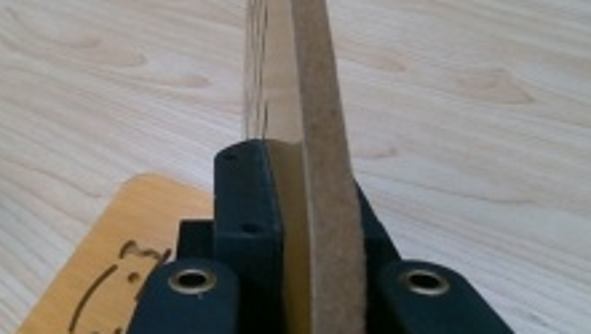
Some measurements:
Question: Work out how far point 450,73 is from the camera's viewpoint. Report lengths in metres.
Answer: It's 0.329 metres away.

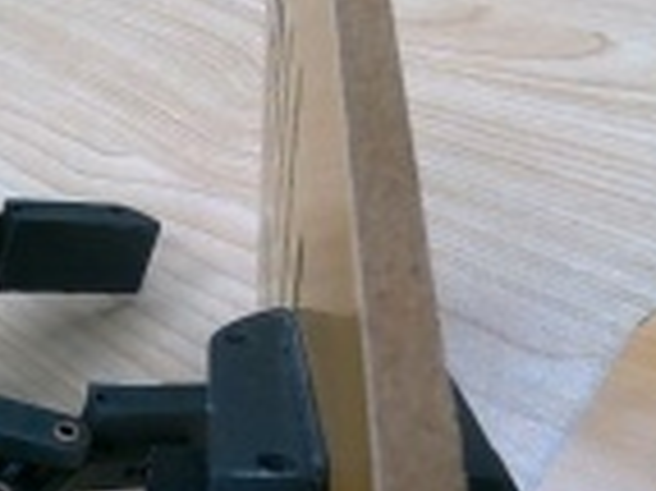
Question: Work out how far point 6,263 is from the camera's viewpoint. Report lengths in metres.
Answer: It's 0.241 metres away.

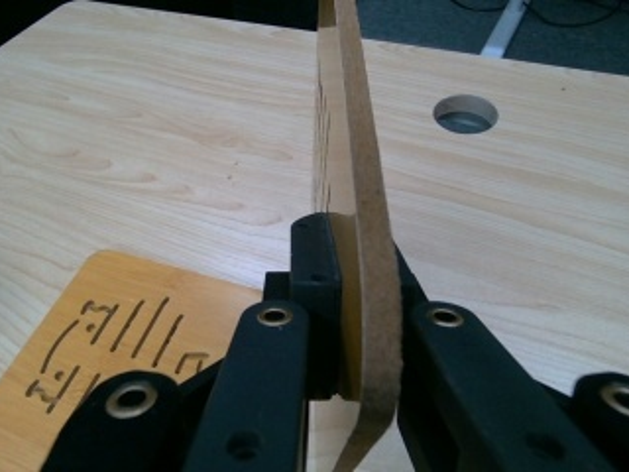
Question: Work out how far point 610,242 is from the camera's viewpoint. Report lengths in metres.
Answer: It's 0.266 metres away.

